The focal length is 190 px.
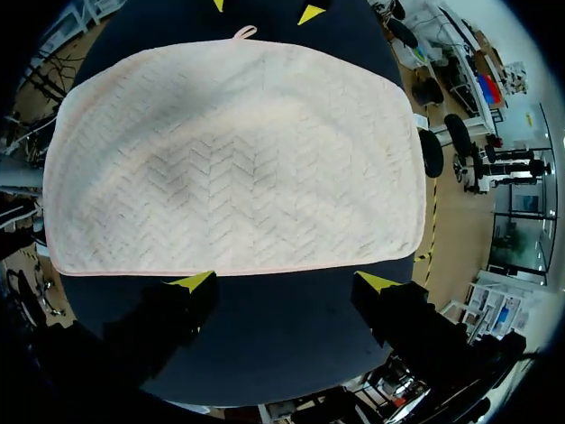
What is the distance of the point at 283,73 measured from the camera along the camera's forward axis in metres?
0.222

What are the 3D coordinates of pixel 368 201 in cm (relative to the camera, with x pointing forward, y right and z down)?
(26.0, 12.6, -1.5)

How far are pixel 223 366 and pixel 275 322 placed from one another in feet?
0.420

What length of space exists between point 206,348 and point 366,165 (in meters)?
0.366

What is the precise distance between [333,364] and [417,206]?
1.130 ft

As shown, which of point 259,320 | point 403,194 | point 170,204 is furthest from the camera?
point 403,194

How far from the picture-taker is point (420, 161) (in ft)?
0.928

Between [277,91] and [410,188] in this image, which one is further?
[410,188]

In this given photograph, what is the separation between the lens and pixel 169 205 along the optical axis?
7.80 inches

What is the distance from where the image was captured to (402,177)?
276 millimetres

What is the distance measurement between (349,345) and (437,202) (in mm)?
1713

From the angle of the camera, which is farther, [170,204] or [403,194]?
[403,194]

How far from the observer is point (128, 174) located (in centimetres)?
18.1

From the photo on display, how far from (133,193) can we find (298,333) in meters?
0.303

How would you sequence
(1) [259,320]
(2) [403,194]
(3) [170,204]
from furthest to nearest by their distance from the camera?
(2) [403,194], (1) [259,320], (3) [170,204]

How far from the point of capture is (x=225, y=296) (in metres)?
0.219

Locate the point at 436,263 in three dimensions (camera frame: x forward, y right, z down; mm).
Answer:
(1373, 1525, 521)

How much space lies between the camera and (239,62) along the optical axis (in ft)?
0.677

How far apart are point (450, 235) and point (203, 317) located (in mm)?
2272

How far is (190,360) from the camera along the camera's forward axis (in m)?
0.208

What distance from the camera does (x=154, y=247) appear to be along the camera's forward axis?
19.4 cm

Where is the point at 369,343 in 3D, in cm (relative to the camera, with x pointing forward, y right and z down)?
(28.7, 17.3, 26.7)
